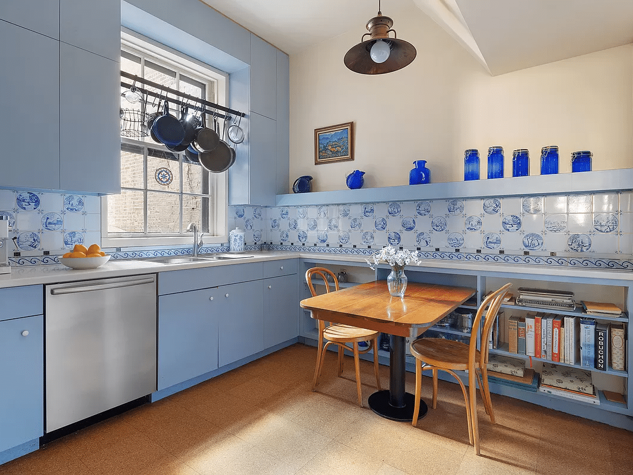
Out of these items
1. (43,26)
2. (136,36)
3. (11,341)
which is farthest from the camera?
(136,36)

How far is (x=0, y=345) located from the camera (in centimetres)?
174

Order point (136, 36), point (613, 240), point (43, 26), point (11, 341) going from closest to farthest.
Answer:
point (11, 341) → point (43, 26) → point (613, 240) → point (136, 36)

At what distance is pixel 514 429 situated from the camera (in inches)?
87.1

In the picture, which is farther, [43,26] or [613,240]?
[613,240]

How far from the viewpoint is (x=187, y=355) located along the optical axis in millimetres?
2613

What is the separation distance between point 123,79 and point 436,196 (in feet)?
8.90

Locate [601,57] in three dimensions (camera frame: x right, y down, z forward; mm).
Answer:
(1906, -1208, 2537)

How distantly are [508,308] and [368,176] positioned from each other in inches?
66.6

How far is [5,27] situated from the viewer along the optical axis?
1.99 meters

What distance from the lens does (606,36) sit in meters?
2.32

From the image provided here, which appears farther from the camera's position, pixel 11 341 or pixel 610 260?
pixel 610 260

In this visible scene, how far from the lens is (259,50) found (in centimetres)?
377

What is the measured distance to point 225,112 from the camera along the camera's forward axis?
3646 mm

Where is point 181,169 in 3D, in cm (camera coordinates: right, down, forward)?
(-129, -65, 347)

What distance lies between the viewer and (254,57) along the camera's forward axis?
3.70 metres

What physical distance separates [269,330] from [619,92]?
123 inches

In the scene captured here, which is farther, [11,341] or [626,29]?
[626,29]

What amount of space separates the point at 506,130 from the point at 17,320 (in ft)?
11.1

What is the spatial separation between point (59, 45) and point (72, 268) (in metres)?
1.37

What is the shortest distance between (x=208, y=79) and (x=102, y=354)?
2.81 meters

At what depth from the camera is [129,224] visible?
3.06m

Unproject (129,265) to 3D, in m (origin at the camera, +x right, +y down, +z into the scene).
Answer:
(-1.26, 0.19, 2.45)
